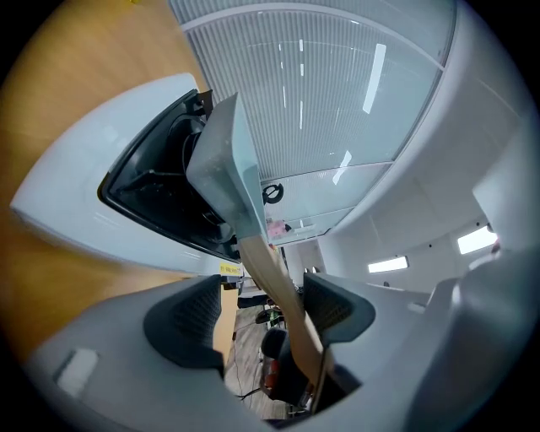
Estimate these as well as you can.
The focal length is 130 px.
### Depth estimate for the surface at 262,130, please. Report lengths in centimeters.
Around 65.7 centimeters

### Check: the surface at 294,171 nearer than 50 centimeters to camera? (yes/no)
No

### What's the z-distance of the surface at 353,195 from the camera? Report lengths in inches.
Around 62.9 inches

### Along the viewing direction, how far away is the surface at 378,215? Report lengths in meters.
Around 2.113 meters

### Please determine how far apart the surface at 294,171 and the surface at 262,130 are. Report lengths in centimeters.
Around 46.4 centimeters

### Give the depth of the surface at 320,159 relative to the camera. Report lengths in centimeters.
Around 93.3 centimeters

